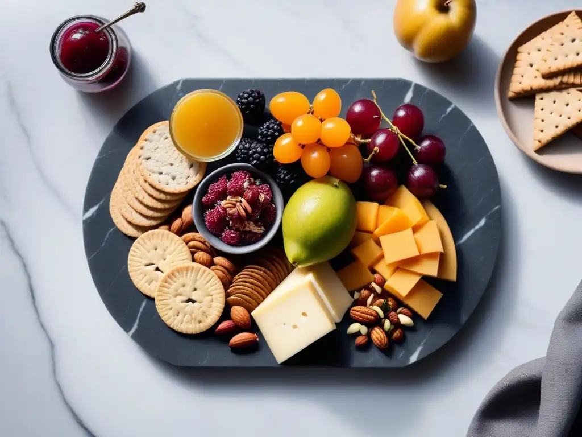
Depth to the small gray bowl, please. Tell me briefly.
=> Looks like 61.7cm.
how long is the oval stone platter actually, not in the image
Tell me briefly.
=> Estimated 32.7cm.
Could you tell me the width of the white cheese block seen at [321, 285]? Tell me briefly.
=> Around 5.4cm, I'd say.
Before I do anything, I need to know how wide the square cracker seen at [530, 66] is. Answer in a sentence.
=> My estimate is 5.5cm.
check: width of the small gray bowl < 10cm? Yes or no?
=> yes
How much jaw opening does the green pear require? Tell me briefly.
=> 5.3cm, roughly.
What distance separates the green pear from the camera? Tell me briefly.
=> Estimated at 58.4cm.
